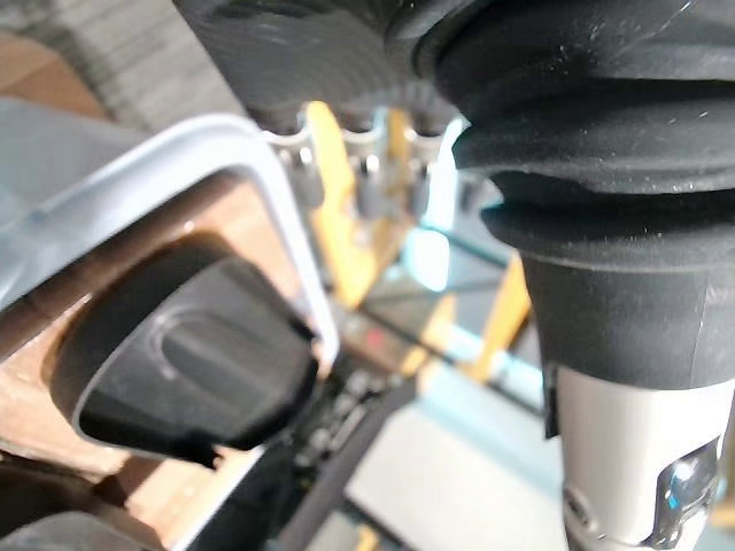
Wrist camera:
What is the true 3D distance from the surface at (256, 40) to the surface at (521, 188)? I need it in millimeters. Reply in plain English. The distance separating the surface at (256, 40) and the surface at (521, 188) is roughly 64 mm.
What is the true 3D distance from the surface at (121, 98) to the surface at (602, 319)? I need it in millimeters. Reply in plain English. The distance separating the surface at (121, 98) and the surface at (602, 319) is roughly 754 mm.
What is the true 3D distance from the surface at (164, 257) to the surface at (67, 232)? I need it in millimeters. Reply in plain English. The distance separating the surface at (164, 257) and the surface at (67, 232) is roughly 45 mm.
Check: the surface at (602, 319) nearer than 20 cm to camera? yes
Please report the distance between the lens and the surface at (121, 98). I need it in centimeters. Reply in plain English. The distance from the camera to the surface at (121, 98) is 56.8 cm.
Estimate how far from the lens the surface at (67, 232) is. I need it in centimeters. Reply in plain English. Along the camera's viewing axis, the surface at (67, 232) is 16.6 cm out.
